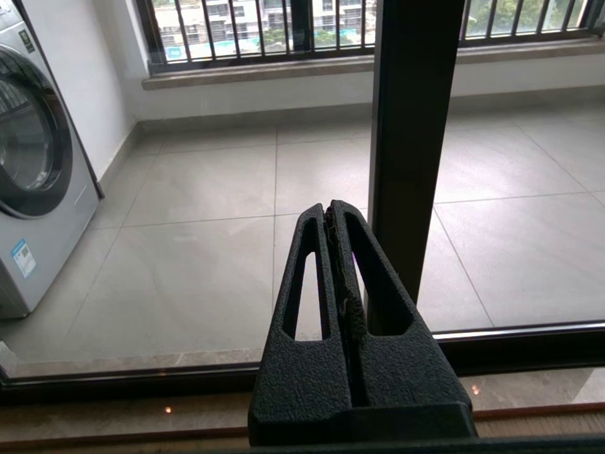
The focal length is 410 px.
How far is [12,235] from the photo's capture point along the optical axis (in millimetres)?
1054

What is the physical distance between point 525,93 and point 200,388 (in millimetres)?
2101

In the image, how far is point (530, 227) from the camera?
1428mm

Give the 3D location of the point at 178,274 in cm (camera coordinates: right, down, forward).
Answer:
(-42.3, 16.3, 136.8)

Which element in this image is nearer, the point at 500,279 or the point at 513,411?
the point at 513,411

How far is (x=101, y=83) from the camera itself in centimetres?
171.9

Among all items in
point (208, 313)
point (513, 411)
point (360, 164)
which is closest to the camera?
point (513, 411)

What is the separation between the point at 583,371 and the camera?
0.980 meters

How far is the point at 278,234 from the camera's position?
1.497 metres

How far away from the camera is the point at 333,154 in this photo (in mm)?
1860

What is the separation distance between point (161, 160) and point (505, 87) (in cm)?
178.3

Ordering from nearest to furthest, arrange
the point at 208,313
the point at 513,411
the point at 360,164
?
the point at 513,411, the point at 208,313, the point at 360,164

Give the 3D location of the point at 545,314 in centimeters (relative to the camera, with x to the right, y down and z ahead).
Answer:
(69.9, 25.2, 117.1)

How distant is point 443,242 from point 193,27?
1681 mm

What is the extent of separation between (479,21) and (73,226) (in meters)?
2.114

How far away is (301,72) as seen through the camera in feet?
6.849

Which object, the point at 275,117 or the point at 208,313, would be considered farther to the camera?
the point at 275,117

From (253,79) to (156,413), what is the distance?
65.07 inches

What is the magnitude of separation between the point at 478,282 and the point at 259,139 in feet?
4.131

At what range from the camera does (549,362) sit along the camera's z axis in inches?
39.12

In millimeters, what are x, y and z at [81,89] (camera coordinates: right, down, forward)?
(-869, -538, 1566)

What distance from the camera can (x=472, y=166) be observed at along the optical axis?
1.747m

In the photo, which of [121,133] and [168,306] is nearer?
[168,306]
